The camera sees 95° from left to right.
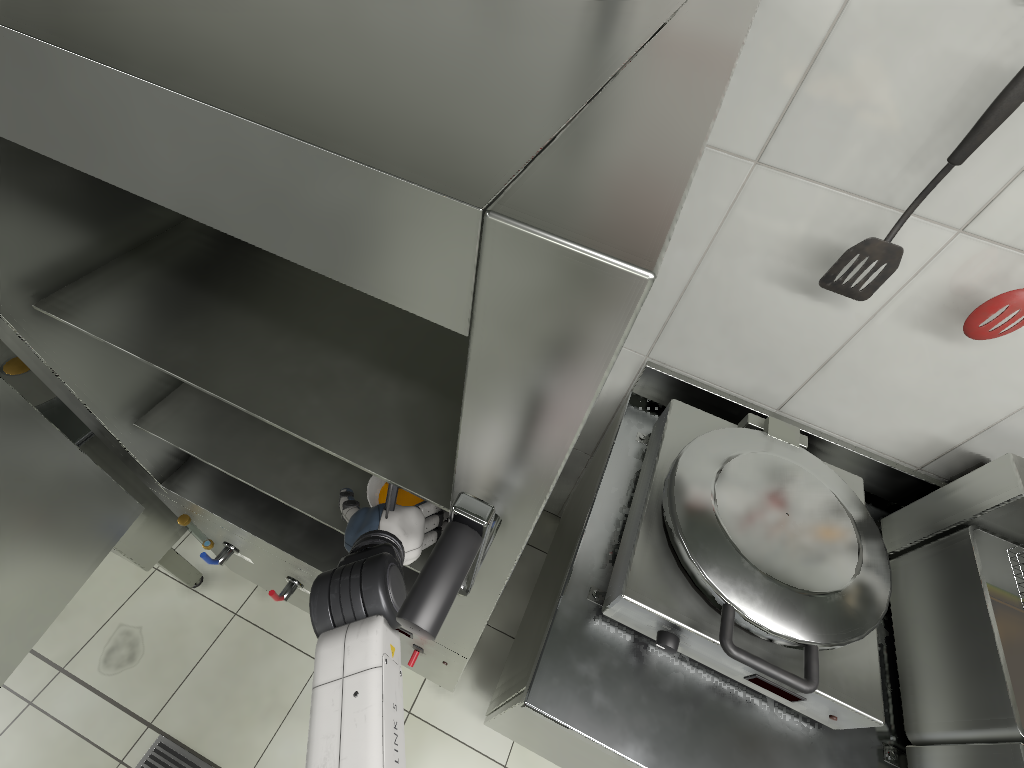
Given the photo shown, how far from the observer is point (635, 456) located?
102.6cm

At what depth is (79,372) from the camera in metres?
0.628

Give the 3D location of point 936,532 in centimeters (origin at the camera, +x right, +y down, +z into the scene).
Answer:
(77.5, 27.1, 85.5)

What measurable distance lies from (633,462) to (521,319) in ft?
2.856

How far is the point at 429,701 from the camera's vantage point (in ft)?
4.440

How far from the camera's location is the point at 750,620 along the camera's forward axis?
66.5cm

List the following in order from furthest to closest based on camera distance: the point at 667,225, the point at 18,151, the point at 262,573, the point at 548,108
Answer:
the point at 262,573 → the point at 18,151 → the point at 548,108 → the point at 667,225

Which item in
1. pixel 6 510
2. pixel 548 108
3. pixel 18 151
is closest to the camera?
pixel 548 108

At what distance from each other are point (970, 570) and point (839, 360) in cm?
39.1

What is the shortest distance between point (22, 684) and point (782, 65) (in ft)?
7.077

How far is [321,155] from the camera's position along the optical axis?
190 millimetres

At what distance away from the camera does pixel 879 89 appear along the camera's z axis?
2.009ft

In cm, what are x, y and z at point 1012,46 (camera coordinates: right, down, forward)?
(58.0, -39.1, 54.3)

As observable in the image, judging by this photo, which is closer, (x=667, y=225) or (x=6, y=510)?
(x=667, y=225)

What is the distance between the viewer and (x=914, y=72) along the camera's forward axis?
0.589 m

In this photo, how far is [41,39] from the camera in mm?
209

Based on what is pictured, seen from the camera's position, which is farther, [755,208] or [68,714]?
[68,714]

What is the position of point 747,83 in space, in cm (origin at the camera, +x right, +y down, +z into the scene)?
(33.3, -42.5, 66.2)

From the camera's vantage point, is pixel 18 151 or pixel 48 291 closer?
pixel 18 151

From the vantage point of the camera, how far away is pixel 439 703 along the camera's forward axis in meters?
1.354

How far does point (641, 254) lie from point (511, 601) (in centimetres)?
158.3

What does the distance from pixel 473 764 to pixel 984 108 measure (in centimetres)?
169.9

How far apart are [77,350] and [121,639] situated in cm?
118.7
